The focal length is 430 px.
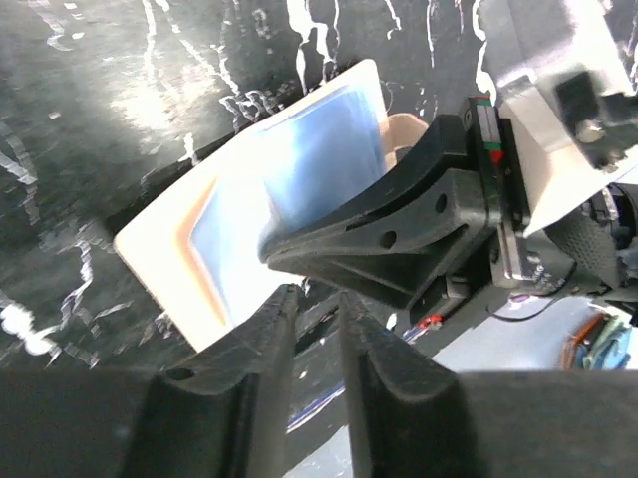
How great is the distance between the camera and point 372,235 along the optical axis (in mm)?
192

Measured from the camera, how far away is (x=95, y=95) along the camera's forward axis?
16.2 centimetres

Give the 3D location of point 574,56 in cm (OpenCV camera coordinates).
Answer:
(6.9, -4.9, 11.5)

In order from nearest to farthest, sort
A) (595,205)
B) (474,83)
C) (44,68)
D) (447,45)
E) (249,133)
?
(44,68)
(595,205)
(249,133)
(447,45)
(474,83)

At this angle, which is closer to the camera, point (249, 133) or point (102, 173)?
point (102, 173)

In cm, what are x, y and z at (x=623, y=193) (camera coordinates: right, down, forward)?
(13.3, -2.0, 18.5)

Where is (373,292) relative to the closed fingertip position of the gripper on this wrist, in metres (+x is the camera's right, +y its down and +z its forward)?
(0.031, 0.010, 0.083)

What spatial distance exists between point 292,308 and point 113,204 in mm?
106

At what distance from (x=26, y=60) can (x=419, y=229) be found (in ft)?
0.50

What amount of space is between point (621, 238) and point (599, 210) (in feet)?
0.06

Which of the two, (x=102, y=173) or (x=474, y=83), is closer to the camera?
(x=102, y=173)

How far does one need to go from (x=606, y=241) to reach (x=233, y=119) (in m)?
0.17

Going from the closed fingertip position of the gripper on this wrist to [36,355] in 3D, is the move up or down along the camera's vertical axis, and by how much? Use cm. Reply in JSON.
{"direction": "down", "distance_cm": 3.2}

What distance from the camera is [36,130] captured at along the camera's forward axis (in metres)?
0.15

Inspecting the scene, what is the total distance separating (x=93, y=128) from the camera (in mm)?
166

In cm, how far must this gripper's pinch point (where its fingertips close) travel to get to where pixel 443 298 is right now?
7.2

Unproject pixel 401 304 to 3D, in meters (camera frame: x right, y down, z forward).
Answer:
(0.044, 0.035, 0.229)

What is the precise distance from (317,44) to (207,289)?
0.13 meters

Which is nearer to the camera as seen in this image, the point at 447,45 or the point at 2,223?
the point at 2,223

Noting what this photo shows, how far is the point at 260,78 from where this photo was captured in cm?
19.9

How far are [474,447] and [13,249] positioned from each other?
0.19 metres

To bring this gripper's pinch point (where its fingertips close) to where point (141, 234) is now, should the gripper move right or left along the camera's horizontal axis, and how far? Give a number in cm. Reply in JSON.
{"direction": "left", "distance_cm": 7.4}

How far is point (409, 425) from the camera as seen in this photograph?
0.136ft

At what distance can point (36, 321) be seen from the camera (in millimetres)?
183

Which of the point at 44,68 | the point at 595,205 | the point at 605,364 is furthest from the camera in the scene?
the point at 605,364

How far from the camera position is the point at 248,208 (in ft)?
0.72

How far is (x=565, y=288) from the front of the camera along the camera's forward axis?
7.31 inches
